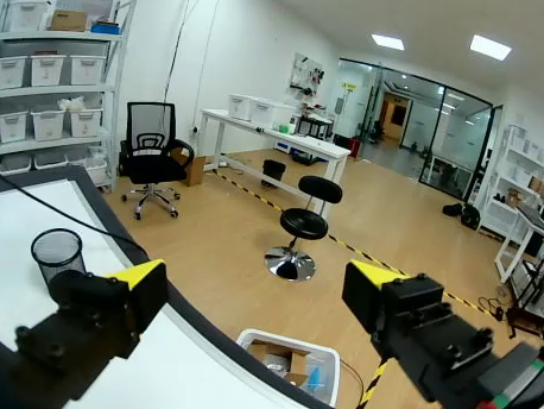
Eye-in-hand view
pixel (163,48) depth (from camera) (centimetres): 210.2
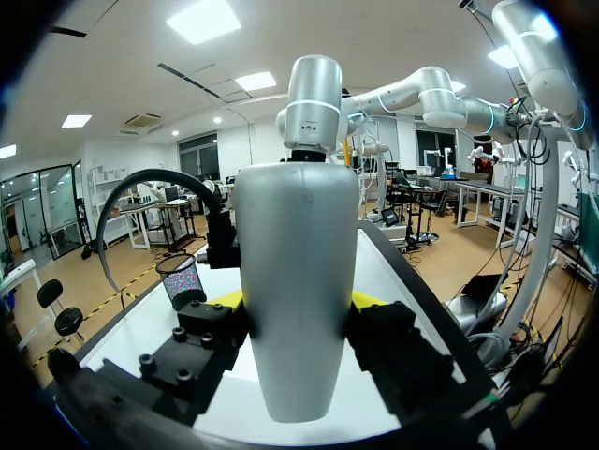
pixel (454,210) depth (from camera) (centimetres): 290.8
